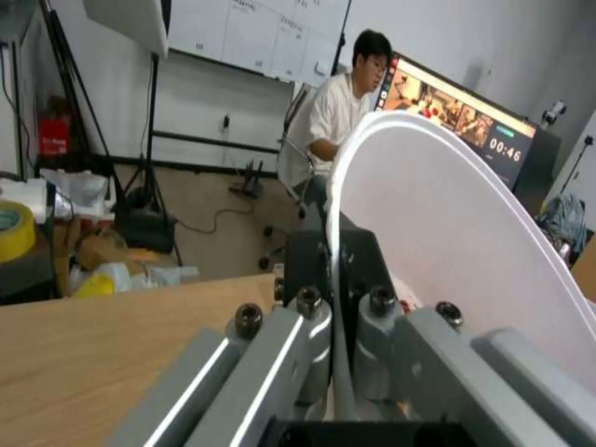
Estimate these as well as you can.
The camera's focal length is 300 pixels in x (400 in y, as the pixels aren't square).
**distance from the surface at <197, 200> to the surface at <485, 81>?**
427 cm

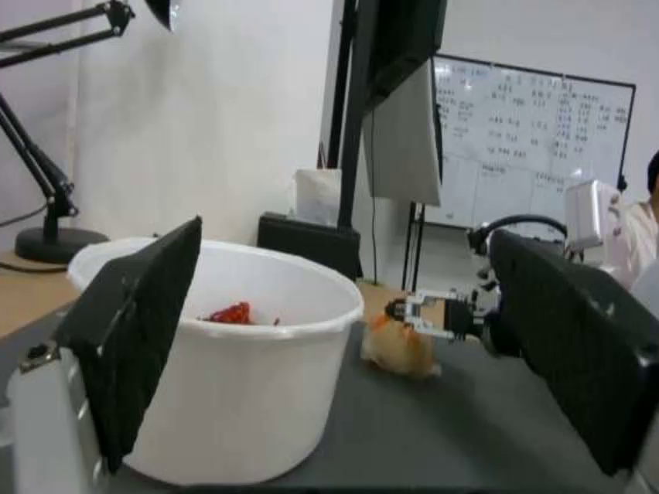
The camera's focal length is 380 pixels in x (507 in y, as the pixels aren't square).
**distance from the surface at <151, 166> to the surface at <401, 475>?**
75 cm

